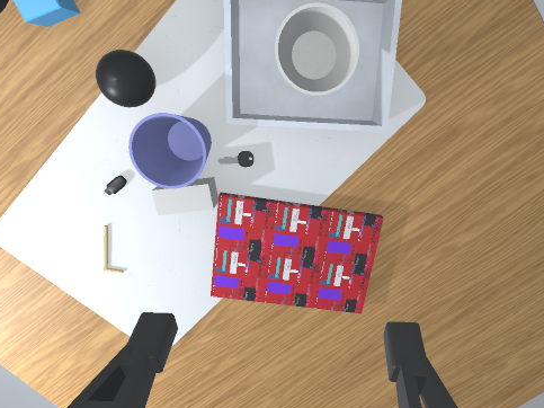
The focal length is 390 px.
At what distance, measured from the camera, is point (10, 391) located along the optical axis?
4.799 feet

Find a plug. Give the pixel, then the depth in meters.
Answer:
(115,185), 0.498 meters

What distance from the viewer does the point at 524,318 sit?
526 mm

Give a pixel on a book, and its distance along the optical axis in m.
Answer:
(293,253), 0.504 m

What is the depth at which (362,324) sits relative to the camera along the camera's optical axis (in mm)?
545

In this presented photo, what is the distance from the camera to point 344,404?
58.9cm

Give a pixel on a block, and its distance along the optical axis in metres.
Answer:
(186, 197), 0.469 metres

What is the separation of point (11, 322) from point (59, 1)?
41.8 cm

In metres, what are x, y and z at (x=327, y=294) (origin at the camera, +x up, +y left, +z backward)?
(-0.123, -0.079, -0.519)

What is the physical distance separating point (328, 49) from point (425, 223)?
9.73 inches

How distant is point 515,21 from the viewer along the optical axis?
42.0 centimetres

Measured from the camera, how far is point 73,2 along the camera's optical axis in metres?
0.449

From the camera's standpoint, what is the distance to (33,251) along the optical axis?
1.775 feet

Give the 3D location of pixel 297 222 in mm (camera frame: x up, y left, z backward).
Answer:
(-24, -37, -492)

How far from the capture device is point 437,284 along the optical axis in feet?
1.705

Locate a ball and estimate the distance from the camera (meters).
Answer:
[125,78], 0.415 meters

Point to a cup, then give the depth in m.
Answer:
(169, 149), 0.482 m

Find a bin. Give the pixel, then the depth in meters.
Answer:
(260, 73), 0.454 meters
